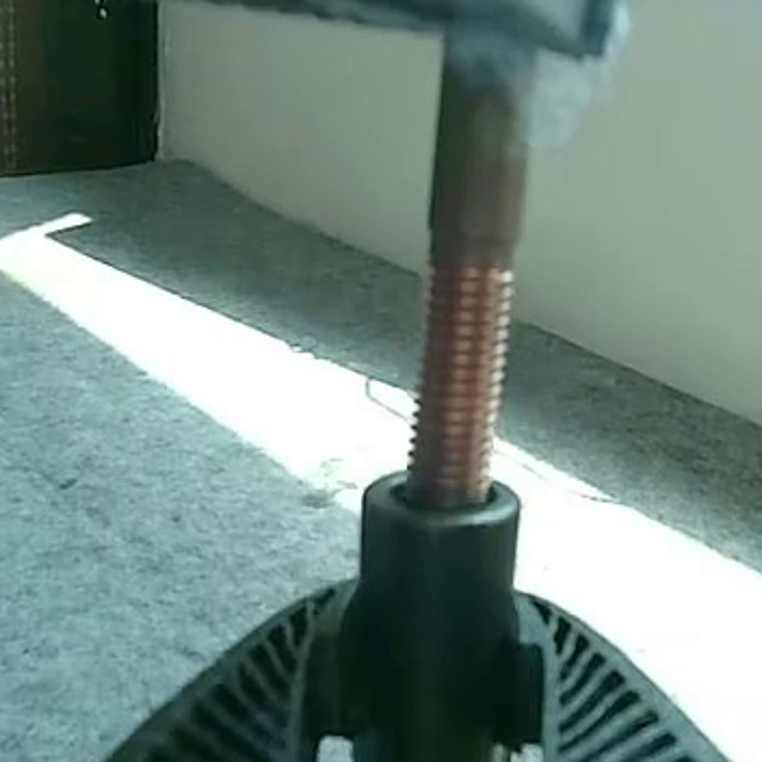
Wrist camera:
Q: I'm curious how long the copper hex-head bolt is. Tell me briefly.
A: around 5.1 cm
